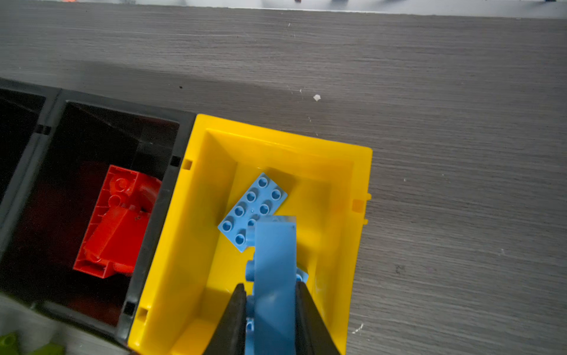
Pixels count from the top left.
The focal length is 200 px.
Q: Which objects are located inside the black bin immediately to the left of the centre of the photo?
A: Red toy bricks are inside that black bin.
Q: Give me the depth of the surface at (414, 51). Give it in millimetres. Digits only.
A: 221
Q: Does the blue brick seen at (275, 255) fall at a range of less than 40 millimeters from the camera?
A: no
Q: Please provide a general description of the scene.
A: A black gripper holds a blue toy brick over a yellow bin that contains other blue bricks. To the left are black bins, one of which holds red bricks, and some green pieces are visible at the lower left corner. The bins rest on a grey surface with a wood-grain appearance.
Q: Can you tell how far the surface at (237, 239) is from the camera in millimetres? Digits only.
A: 173
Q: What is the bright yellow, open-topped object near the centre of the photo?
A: It is a yellow storage bin.
